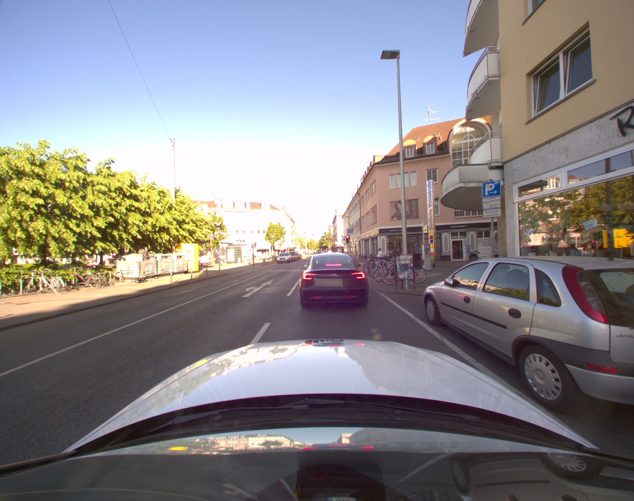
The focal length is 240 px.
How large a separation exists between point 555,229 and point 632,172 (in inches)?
102

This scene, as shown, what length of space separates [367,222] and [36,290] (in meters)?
31.2

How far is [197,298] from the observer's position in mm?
8361

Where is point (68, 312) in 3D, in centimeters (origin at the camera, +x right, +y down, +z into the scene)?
(-766, 190, 717)

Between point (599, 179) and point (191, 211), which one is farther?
point (191, 211)

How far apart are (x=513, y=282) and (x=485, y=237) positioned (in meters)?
25.3

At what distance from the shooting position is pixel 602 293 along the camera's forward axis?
2.04 metres

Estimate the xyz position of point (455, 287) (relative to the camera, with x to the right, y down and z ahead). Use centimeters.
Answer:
(220, 62, 388)

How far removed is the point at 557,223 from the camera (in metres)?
8.19

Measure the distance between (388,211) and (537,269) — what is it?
83.4 ft

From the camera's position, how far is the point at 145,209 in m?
15.4

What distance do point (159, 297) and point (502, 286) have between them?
1088 cm

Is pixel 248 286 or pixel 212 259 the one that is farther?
pixel 212 259

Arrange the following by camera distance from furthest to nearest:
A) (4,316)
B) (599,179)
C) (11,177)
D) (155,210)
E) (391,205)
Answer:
(391,205), (155,210), (11,177), (4,316), (599,179)

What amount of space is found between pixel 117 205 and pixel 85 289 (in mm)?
5066

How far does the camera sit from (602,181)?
5625mm

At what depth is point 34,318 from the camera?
6422 mm

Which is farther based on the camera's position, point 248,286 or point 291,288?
point 248,286

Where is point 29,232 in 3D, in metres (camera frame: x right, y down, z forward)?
(-12.37, -0.69, 10.06)

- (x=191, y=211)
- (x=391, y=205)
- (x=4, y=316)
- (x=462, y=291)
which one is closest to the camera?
(x=462, y=291)

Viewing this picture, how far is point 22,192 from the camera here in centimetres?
988

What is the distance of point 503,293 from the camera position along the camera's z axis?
9.38ft

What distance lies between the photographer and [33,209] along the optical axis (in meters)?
10.3
